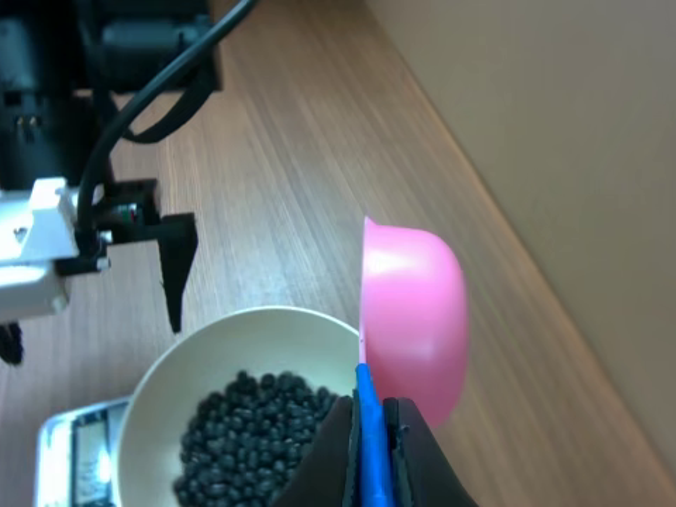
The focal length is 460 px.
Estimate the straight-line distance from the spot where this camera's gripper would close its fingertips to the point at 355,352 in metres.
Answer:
0.226

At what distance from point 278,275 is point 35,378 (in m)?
0.208

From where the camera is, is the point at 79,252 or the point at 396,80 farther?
the point at 396,80

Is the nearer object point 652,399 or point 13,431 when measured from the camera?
point 13,431

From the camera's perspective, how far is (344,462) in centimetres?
6.6

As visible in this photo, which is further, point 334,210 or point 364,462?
point 334,210

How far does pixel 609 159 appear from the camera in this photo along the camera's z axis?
394 millimetres

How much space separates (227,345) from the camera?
31.9 centimetres

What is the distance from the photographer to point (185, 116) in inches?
10.07

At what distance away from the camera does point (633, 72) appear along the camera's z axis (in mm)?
358

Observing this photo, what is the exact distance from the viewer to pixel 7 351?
0.291 metres

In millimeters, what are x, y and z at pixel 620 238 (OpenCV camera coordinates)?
(258, -13, 395)

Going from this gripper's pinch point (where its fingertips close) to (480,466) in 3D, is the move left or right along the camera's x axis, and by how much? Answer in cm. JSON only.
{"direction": "right", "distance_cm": 10.9}

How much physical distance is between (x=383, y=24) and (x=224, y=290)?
1.908 feet

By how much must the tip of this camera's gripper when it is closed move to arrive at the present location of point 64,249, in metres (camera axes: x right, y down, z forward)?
(-0.127, -0.036, 0.115)

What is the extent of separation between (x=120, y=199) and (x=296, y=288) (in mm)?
208

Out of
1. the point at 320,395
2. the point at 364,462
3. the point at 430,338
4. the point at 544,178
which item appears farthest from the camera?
the point at 544,178

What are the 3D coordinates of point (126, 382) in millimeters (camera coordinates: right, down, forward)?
(-167, 102, 376)

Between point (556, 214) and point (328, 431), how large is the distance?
18.09 inches

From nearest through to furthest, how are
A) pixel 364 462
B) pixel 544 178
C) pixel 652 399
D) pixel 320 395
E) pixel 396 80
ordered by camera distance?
1. pixel 364 462
2. pixel 320 395
3. pixel 652 399
4. pixel 544 178
5. pixel 396 80

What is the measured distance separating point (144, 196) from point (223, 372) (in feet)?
0.436

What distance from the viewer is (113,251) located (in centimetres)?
44.9

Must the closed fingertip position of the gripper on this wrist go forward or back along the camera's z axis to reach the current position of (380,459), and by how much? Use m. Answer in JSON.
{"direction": "back", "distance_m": 0.020}

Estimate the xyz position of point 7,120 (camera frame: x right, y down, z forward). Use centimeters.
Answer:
(-16.2, -6.6, 23.8)

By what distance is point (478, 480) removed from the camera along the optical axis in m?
0.355

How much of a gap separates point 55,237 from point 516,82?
469 millimetres

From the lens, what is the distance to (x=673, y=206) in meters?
0.342
